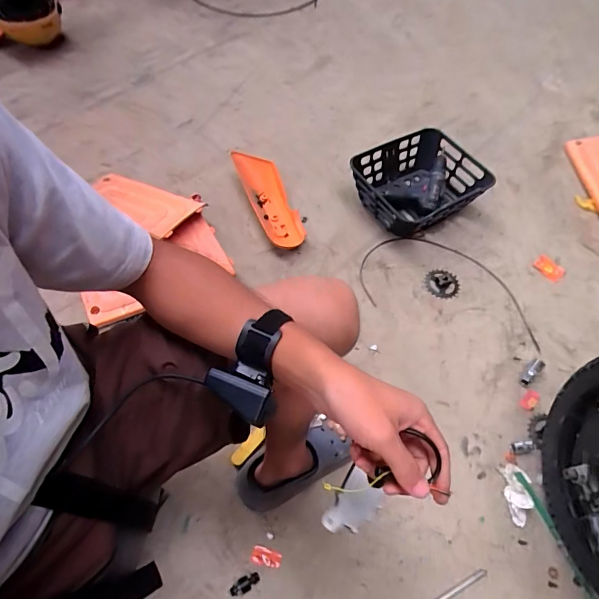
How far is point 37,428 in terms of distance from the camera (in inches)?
13.11

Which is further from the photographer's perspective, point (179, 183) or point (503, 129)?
point (503, 129)

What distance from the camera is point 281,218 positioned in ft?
3.535

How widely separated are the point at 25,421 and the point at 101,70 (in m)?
1.536

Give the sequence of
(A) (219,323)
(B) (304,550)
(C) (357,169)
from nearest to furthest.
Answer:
(A) (219,323) < (B) (304,550) < (C) (357,169)

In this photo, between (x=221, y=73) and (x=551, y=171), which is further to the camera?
(x=221, y=73)

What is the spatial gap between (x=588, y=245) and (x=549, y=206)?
153 mm

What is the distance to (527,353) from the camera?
921mm

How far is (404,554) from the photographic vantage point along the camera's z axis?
2.306ft

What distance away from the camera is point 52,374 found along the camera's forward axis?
0.341m

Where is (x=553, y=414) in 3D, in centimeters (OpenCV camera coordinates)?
(47.1, 21.3, 75.8)

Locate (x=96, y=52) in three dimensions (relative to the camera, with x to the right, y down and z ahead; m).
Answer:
(-0.760, -0.923, 1.532)

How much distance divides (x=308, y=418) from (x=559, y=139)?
49.49 inches

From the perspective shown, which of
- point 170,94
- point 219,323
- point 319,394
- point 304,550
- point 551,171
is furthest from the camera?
point 170,94

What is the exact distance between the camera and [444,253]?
106.6 centimetres

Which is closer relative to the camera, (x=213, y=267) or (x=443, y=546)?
(x=213, y=267)

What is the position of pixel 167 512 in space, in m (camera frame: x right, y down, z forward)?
(-0.236, 0.380, 0.731)

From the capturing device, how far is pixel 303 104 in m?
1.384

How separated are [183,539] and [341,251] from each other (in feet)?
2.317

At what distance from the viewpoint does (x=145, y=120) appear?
1291 mm

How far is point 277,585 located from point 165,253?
58.6cm

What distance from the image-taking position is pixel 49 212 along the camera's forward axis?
0.305m

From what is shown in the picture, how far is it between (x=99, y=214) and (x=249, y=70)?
133.1 centimetres
